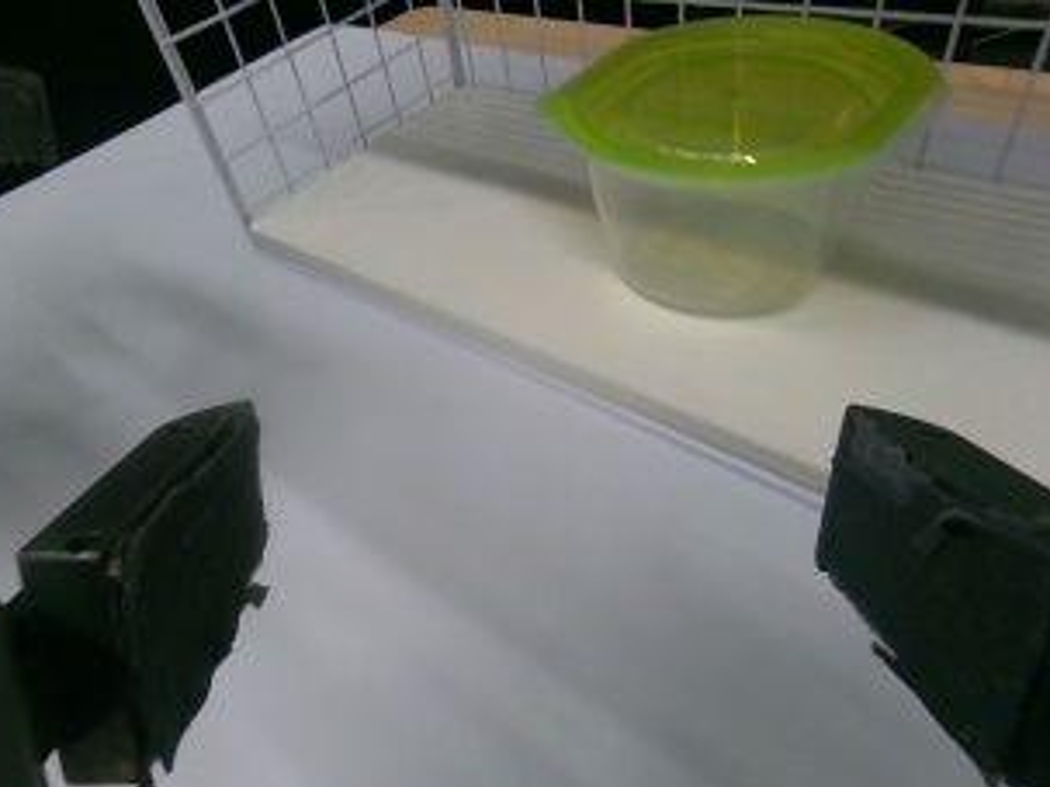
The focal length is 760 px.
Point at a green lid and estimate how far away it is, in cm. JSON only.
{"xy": [736, 95], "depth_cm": 25.1}
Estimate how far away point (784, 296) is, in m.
0.240
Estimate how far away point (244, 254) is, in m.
0.359
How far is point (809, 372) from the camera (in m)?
0.225
